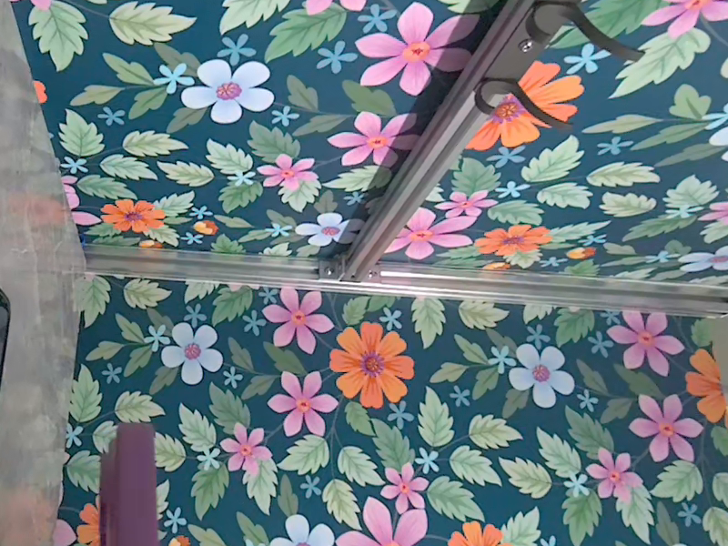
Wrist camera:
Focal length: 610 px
| closer to viewer the spot at (x=266, y=348) vs the spot at (x=715, y=394) | the spot at (x=266, y=348) |
| nearest to cam (the spot at (x=173, y=67)|the spot at (x=85, y=196)) | the spot at (x=173, y=67) |
| farther one between the spot at (x=450, y=81) and the spot at (x=229, y=191) | the spot at (x=229, y=191) |
| the spot at (x=173, y=382) depth estimate | 0.833 m |
